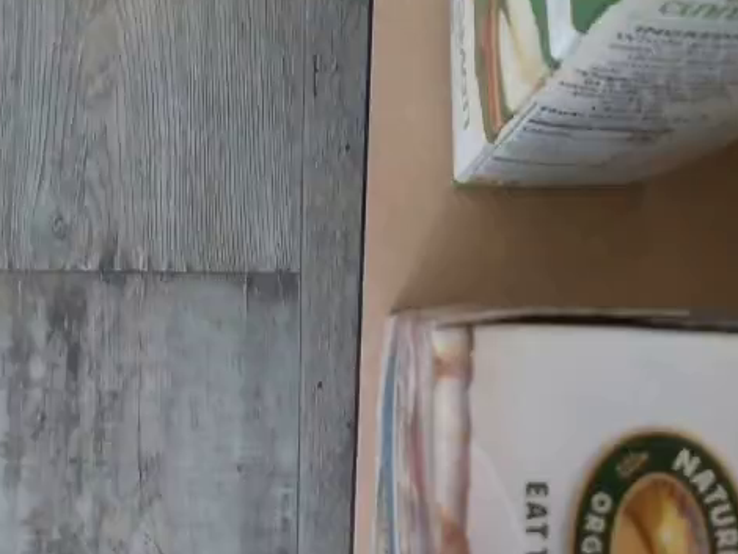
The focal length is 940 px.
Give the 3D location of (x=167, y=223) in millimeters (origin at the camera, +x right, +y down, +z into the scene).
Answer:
(-84, -22, 397)

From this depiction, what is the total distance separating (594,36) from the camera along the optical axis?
146 millimetres

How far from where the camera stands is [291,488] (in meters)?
0.390

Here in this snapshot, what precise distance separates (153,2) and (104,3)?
0.067 ft

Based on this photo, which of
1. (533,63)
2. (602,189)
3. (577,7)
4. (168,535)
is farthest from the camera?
(168,535)

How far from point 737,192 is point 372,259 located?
0.405 ft

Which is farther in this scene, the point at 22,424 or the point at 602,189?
the point at 22,424

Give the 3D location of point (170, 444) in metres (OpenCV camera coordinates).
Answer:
(-0.081, 0.069, 0.391)

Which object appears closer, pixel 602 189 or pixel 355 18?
pixel 602 189

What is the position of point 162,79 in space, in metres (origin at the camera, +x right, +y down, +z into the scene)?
(-0.087, -0.083, 0.401)

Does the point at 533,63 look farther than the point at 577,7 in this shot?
Yes

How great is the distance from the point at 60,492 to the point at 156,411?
50 mm

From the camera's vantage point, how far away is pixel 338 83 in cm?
40.0

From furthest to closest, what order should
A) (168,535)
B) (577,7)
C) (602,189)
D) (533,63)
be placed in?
(168,535)
(602,189)
(533,63)
(577,7)

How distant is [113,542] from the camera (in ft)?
1.278

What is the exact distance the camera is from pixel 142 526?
39.0 cm

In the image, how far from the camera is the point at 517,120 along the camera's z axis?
209 mm

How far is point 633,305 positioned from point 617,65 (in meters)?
0.166

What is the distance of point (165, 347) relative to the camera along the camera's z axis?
39.4cm

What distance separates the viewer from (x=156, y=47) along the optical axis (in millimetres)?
402

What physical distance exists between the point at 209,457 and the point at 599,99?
25.9 cm

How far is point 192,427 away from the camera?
0.392 m

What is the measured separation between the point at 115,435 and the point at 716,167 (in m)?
0.254
